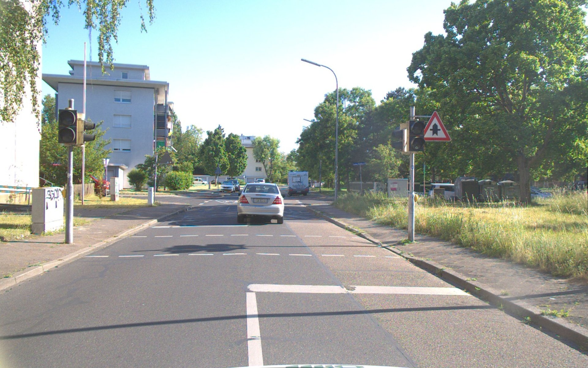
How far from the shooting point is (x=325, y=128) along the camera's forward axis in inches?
2248

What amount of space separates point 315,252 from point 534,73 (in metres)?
21.3

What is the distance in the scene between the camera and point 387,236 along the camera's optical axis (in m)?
14.5

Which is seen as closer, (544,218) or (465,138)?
(544,218)

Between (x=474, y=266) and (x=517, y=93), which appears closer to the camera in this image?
(x=474, y=266)

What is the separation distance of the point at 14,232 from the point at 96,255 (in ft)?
10.2

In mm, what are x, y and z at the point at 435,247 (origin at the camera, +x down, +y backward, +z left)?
(1511, -11887, -3289)

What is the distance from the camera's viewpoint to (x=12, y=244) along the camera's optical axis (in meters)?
11.1

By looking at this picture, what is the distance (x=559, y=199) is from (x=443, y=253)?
13383 millimetres

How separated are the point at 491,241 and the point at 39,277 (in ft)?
29.3

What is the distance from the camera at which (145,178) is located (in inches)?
2078

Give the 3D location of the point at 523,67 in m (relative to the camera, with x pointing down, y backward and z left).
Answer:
(-5.71, -25.98, -11.81)

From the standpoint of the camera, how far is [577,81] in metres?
25.7

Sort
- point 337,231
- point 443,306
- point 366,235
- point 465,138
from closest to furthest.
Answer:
point 443,306 < point 366,235 < point 337,231 < point 465,138

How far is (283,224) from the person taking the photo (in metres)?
17.9

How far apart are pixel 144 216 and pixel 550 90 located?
20.9 metres

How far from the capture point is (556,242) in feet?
31.3

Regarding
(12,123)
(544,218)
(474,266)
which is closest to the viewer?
(474,266)

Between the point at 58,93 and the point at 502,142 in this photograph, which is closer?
the point at 502,142

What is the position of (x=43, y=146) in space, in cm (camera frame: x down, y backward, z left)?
(-215, -3274, 1691)

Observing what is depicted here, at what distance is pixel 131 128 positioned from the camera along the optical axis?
58954mm

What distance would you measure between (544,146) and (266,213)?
1859cm

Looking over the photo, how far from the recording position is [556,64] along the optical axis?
1068 inches
